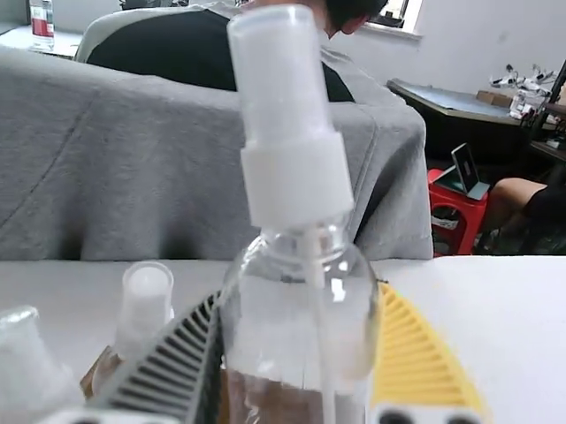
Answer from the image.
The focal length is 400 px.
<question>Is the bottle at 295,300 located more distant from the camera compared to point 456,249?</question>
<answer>no</answer>
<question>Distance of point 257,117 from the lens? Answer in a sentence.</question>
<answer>By my estimate, point 257,117 is 86mm from the camera.</answer>
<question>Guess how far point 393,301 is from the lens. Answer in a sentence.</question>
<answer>Along the camera's viewing axis, point 393,301 is 108mm out.</answer>
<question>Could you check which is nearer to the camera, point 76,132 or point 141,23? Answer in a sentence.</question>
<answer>In the depth comparison of point 76,132 and point 141,23, the closer one is point 76,132.</answer>
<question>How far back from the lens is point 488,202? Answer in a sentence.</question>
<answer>The range from the camera to point 488,202 is 1559mm.</answer>
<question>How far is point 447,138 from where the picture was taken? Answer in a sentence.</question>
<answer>Point 447,138 has a depth from the camera of 1766mm.</answer>
